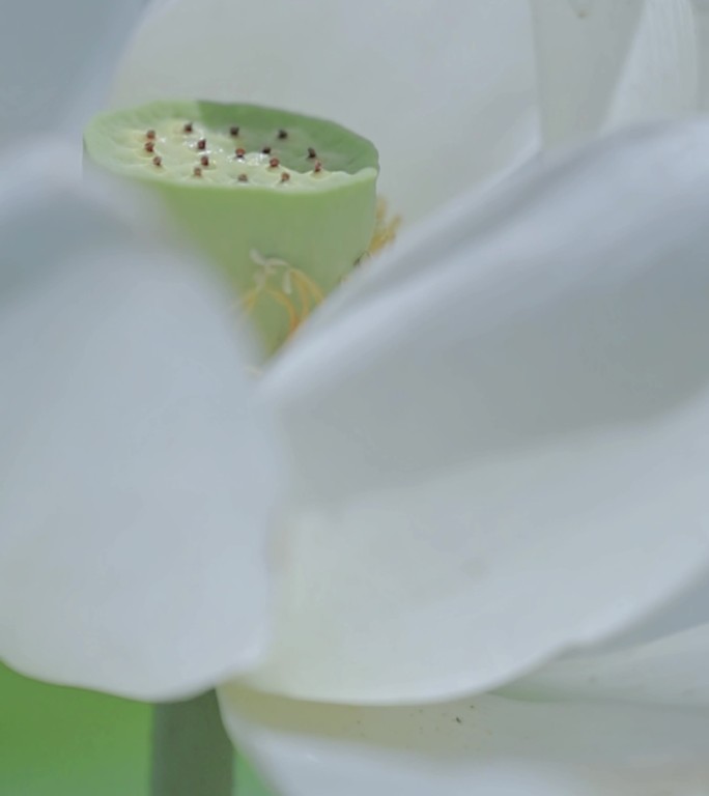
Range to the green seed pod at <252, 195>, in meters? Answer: 0.238 meters
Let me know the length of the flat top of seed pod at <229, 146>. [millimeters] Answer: 36 millimeters
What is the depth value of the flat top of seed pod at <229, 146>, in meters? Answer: 0.269 meters
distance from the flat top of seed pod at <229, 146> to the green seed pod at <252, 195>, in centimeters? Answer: 3.2 centimeters
